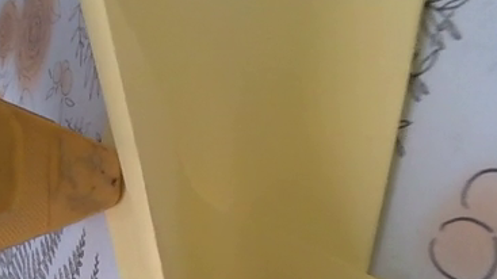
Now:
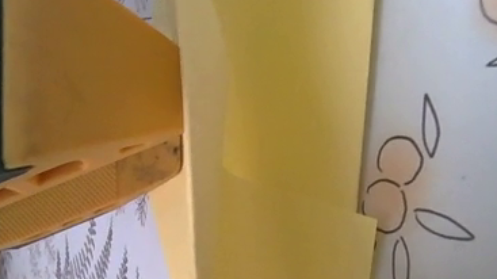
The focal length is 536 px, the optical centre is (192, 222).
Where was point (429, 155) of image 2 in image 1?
out of view
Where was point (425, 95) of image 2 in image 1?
out of view
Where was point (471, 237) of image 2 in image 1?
out of view
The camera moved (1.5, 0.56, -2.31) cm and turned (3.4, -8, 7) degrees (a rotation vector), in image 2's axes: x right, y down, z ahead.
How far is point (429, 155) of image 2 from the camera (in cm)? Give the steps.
In image 1: out of view, so can't triangulate
Estimated depth ≈ 8.1 cm
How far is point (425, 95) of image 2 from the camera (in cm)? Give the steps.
In image 1: out of view, so can't triangulate
Estimated depth ≈ 8.2 cm
